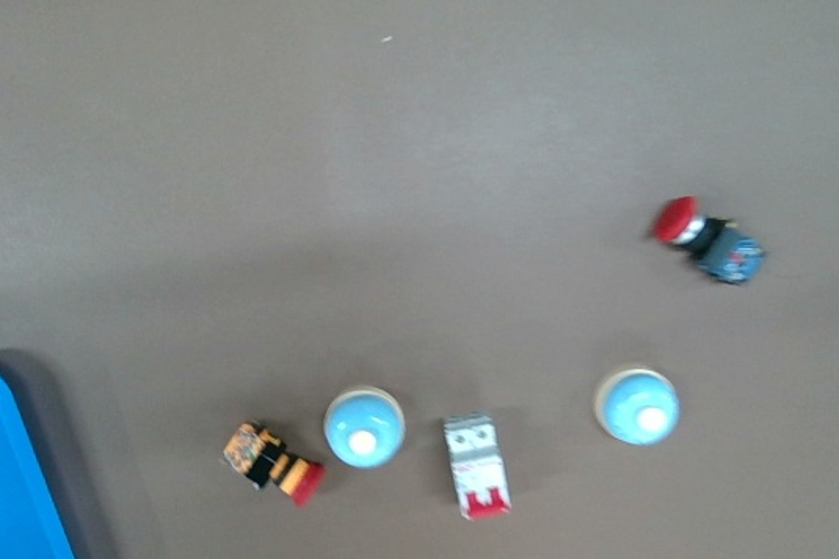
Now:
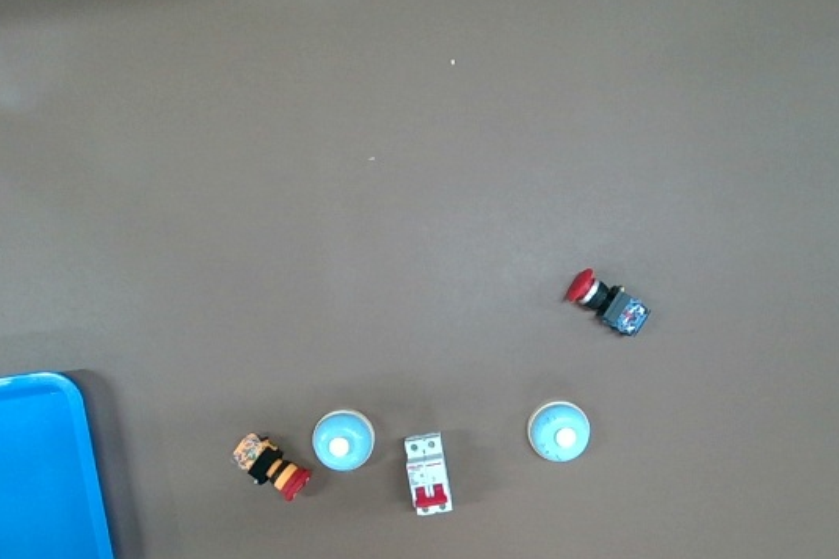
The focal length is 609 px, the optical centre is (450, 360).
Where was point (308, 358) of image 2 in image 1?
[311, 324]
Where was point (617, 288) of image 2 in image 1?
[722, 222]
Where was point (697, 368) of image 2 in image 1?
[810, 320]
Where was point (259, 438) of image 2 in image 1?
[255, 430]
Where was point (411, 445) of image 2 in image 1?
[455, 436]
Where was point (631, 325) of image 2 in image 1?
[738, 272]
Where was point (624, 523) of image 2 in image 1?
[707, 507]
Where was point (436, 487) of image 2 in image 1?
[491, 491]
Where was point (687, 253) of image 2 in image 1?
[813, 170]
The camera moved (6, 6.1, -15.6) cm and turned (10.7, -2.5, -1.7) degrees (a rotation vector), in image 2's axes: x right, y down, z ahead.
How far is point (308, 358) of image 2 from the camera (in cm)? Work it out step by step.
In image 1: (311, 324)
Lens distortion: small
Corrected for the turn = (311, 324) rotated by (-10.7, 2.5, 1.7) degrees = (337, 434)
Parallax in y = 434 - 358 = 76 px
Pixels from centre = 434 - 360 = 74 px
Depth = (focal length · move down - pixels from centre · move ahead) / parallax = (609 · 6.1 - 74 · (-15.6)) / 76 = (3714.9 - (-1154.4)) / 76 = 4869.3 / 76 = 64.1 cm
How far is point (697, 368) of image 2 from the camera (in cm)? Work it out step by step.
In image 1: (810, 320)
Lens distortion: small
Corrected for the turn = (810, 320) rotated by (-10.7, 2.5, 1.7) degrees = (849, 446)
Parallax in x = 849 - 697 = 152 px
Pixels from centre = 849 - 450 = 399 px
Depth = (focal length · move right - pixels from centre · move ahead) / parallax = (609 · 6 - 399 · (-15.6)) / 152 = (3654 - (-6224.4)) / 152 = 9878.4 / 152 = 65.0 cm
